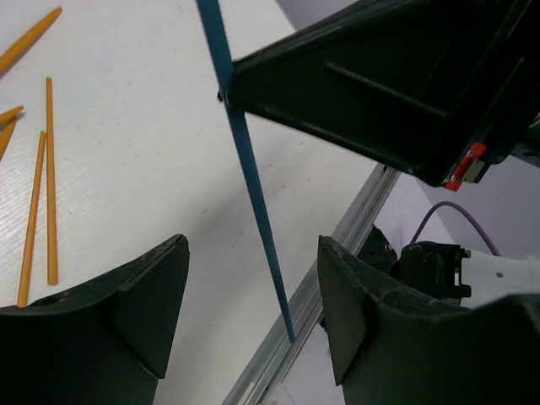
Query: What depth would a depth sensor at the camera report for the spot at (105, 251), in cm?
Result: Roughly 30.2 cm from the viewpoint.
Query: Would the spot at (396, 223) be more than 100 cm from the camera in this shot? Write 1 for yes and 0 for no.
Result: 0
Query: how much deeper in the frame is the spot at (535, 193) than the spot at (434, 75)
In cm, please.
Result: Looks like 43.9 cm.
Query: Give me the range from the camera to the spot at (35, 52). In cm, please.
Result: The spot at (35, 52) sits about 30.2 cm away.
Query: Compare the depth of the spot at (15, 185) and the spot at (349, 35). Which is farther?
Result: The spot at (15, 185) is the farther one.
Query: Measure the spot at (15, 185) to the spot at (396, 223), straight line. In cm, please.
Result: Roughly 55.2 cm in a straight line.
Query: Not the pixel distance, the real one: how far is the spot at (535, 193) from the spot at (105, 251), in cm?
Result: It's about 66.5 cm.
